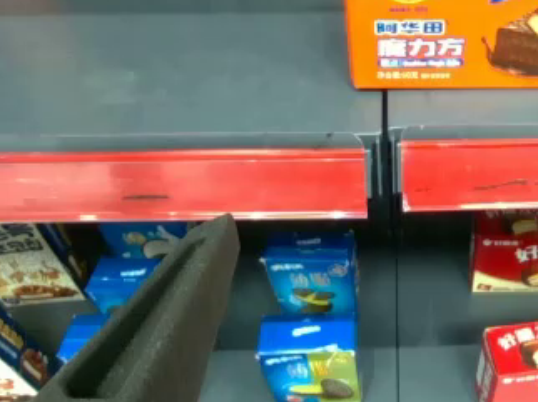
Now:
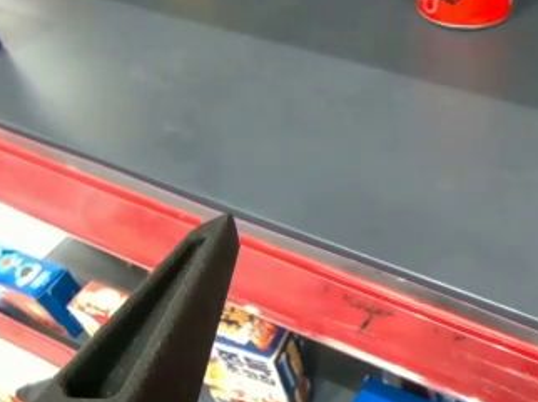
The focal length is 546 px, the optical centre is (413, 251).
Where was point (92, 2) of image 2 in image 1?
out of view
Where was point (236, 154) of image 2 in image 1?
out of view
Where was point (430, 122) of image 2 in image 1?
out of view
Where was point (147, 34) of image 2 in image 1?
out of view
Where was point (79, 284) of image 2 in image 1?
out of view
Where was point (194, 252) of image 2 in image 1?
on the gripper
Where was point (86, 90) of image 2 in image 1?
out of view
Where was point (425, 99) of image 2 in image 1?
out of view
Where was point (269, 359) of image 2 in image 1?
out of view
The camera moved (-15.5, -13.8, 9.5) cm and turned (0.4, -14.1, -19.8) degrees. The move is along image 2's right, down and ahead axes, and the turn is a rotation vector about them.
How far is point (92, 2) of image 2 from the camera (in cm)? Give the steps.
In image 1: out of view, so can't triangulate
Estimated depth ≈ 38.8 cm
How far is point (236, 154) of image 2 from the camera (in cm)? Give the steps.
In image 1: out of view, so can't triangulate
Estimated depth ≈ 29.6 cm
